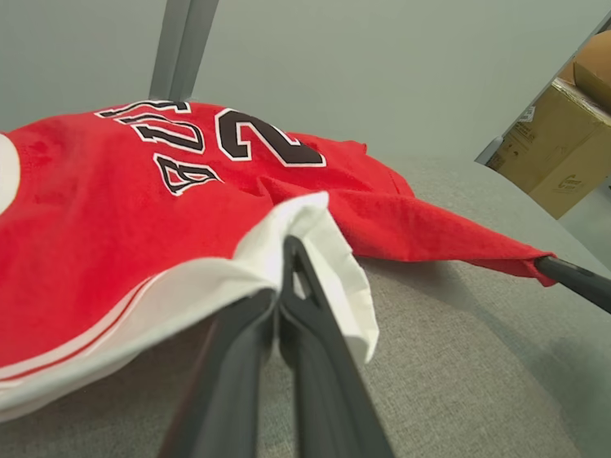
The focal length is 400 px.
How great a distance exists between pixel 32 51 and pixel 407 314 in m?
0.446

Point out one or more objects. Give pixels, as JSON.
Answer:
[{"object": "garment", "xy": [86, 224]}]

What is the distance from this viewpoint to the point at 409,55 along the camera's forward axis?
682 mm

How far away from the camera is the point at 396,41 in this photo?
645mm

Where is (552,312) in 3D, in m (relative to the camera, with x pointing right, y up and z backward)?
(0.198, -0.067, -0.340)

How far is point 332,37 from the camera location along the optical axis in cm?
58.5

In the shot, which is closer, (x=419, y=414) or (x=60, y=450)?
(x=60, y=450)

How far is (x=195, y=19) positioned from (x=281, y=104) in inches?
7.77

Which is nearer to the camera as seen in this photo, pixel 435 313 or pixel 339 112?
pixel 435 313

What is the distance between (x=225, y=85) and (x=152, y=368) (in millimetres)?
477

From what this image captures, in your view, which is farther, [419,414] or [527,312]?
[527,312]

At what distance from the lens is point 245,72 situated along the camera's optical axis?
21.93 inches

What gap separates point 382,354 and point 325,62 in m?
0.506

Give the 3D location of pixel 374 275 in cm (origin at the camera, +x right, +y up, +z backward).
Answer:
(4.4, -3.0, -26.5)

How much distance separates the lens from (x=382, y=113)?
76.4 centimetres

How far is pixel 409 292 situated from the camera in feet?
0.886

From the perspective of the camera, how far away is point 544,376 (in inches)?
10.85

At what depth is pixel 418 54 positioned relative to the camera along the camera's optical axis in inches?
27.12
